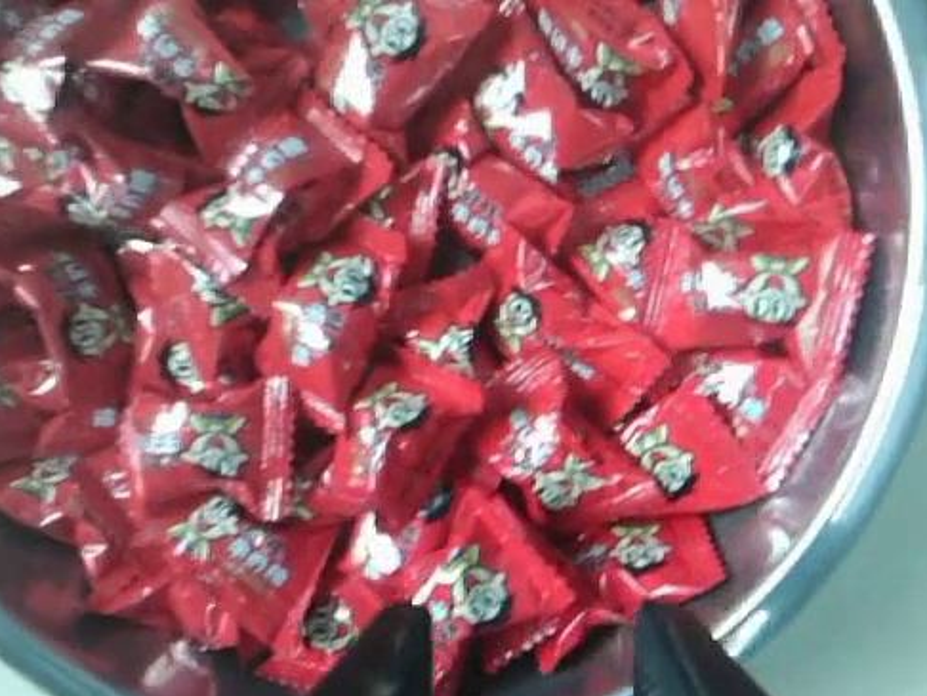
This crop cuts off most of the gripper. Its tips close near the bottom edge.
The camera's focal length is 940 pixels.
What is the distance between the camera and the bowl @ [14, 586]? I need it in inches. 8.1 in.
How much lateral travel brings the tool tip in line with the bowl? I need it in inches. Left by 4.4 in.
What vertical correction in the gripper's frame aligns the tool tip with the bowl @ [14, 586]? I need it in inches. Down by 1.3 in.
